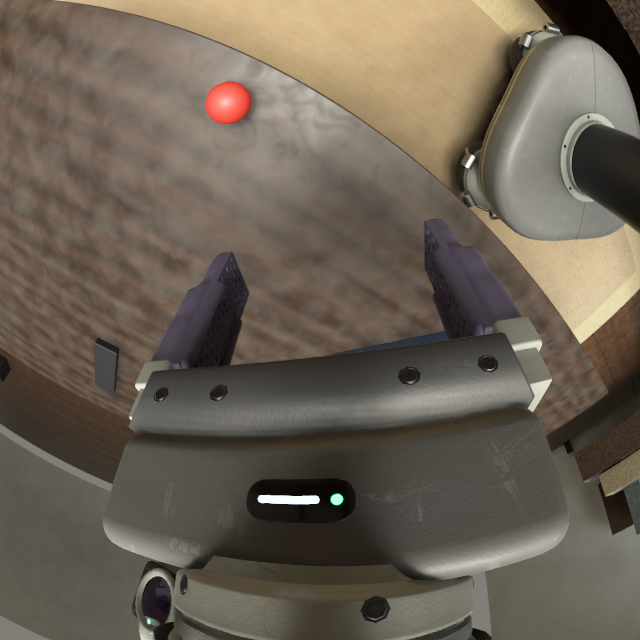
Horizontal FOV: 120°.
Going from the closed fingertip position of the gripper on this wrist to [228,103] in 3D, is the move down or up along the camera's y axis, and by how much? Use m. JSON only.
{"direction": "up", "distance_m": 0.156}

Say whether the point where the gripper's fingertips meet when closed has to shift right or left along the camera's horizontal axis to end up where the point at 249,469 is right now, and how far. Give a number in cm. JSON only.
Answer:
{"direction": "left", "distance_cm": 1.8}

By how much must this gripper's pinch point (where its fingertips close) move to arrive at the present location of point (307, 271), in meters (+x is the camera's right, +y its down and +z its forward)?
(-0.020, -0.028, 0.223)

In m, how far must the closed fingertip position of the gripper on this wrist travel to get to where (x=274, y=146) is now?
0.194

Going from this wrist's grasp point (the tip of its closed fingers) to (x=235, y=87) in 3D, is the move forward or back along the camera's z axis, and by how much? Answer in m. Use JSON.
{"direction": "forward", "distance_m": 0.057}

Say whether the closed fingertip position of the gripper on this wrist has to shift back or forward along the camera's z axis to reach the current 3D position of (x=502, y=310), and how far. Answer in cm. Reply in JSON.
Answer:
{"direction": "back", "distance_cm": 7.0}

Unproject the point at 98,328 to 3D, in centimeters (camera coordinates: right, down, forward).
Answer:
(-39.5, 1.5, 44.6)

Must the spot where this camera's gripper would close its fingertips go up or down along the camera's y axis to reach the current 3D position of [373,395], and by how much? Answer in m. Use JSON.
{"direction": "down", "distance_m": 0.046}

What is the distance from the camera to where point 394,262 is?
1.189 ft

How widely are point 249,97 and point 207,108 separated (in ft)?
0.129

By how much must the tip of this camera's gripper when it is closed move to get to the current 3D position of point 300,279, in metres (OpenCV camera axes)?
(-0.030, -0.020, 0.231)

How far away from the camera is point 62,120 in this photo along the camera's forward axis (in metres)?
0.216

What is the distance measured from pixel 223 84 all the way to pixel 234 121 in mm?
38

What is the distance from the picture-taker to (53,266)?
0.355 m

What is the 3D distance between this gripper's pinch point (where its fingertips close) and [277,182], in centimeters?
19.2

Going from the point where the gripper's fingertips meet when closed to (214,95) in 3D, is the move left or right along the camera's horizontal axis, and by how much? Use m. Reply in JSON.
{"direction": "left", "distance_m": 0.097}

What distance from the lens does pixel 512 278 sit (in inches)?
14.58

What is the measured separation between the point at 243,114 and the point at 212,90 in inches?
1.51

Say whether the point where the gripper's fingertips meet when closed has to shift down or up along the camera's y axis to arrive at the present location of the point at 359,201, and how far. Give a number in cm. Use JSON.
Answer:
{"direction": "up", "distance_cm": 9.7}

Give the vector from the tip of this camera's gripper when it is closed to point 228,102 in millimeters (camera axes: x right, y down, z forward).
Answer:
(-84, -157, 59)
